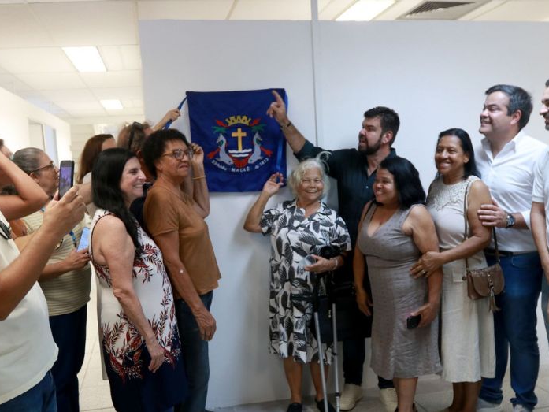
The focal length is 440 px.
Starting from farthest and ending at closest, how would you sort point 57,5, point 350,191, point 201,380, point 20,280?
point 57,5 → point 350,191 → point 201,380 → point 20,280

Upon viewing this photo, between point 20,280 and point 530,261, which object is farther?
point 530,261

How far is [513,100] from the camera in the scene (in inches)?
95.8

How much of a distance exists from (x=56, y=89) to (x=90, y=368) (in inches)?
236

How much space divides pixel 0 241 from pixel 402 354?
6.25 feet

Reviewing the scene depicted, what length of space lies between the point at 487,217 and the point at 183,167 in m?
1.55

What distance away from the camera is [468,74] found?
307 centimetres

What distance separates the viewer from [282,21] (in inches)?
111

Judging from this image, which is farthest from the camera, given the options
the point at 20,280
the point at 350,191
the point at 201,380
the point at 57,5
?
the point at 57,5

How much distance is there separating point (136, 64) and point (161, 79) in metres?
4.35

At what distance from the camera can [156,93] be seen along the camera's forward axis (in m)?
2.67

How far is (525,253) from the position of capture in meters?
2.44

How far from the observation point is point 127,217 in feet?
5.81

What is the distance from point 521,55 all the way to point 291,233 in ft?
6.90

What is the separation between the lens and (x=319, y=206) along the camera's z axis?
8.81 ft

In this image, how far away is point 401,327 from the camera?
89.9 inches

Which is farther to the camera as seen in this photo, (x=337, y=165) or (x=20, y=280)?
(x=337, y=165)

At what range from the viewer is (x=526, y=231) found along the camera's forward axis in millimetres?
2428

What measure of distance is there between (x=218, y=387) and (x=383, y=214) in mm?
1575

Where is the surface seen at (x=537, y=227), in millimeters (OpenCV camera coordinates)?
(1297, 105, 2192)

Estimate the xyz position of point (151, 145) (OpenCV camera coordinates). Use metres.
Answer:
(-0.62, -0.31, 2.22)

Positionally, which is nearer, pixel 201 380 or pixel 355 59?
pixel 201 380

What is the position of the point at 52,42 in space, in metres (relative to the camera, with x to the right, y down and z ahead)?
(-2.67, -1.97, 5.26)
